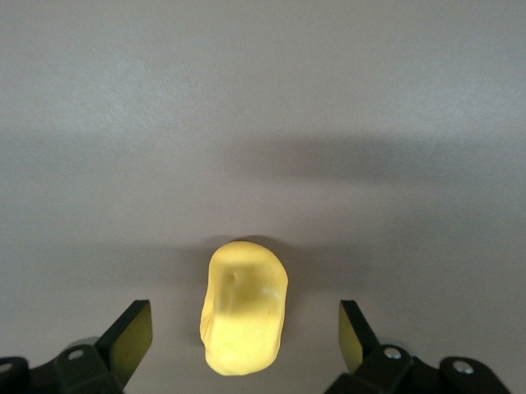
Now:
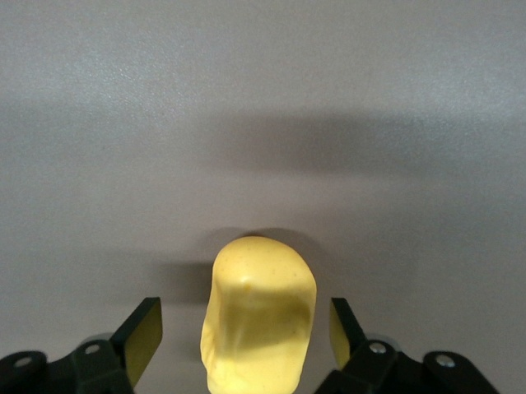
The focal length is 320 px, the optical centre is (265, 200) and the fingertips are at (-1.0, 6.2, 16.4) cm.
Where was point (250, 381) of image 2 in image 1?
[237, 351]
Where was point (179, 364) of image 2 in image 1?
[181, 347]
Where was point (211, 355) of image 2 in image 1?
[207, 332]
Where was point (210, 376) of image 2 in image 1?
[207, 348]
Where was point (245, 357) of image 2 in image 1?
[233, 332]
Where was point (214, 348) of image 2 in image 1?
[210, 327]
